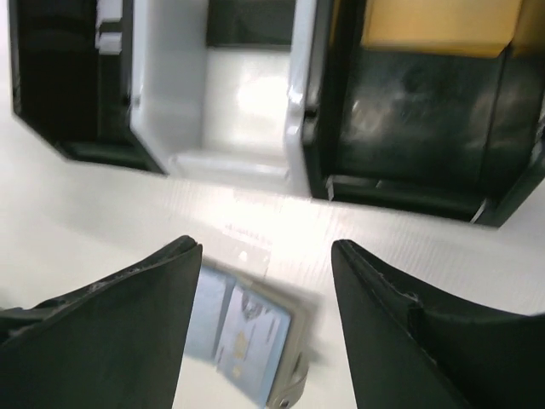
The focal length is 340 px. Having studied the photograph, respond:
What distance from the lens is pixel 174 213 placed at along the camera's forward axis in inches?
12.68

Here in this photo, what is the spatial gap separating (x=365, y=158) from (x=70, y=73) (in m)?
0.26

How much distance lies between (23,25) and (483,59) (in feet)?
1.06

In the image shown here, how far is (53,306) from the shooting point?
6.9 centimetres

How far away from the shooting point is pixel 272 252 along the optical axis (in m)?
0.29

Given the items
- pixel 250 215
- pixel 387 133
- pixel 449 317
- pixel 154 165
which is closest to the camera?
pixel 449 317

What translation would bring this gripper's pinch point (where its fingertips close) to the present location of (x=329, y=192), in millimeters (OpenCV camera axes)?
(43, -25, 78)

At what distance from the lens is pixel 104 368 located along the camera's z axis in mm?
64

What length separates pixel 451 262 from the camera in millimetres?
246

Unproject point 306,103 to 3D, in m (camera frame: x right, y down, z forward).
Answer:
(0.020, -0.056, 0.190)

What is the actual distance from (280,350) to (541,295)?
19.9 cm

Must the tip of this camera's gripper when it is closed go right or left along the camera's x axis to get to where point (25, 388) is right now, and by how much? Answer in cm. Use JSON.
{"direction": "left", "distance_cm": 3.3}

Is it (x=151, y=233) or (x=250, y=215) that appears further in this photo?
(x=151, y=233)

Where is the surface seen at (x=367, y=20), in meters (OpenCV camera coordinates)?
(0.068, -0.128, 0.233)

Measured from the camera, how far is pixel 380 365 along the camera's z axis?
0.275 feet

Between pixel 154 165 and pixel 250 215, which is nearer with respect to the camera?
pixel 154 165

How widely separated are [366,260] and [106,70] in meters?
0.31

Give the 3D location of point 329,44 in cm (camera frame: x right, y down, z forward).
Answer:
(3.3, -8.7, 18.4)

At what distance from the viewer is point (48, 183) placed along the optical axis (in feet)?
1.23

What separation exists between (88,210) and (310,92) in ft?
0.94

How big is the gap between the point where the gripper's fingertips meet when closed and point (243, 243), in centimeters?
15.6

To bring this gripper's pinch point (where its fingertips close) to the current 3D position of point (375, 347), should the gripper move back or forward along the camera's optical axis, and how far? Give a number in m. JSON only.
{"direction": "back", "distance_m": 0.062}

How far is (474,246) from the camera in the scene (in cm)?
23.9

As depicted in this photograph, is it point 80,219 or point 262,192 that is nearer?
point 262,192

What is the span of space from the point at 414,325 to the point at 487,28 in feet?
0.73

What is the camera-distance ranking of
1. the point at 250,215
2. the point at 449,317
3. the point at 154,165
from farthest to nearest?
the point at 250,215, the point at 154,165, the point at 449,317

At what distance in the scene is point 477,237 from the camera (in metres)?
0.24
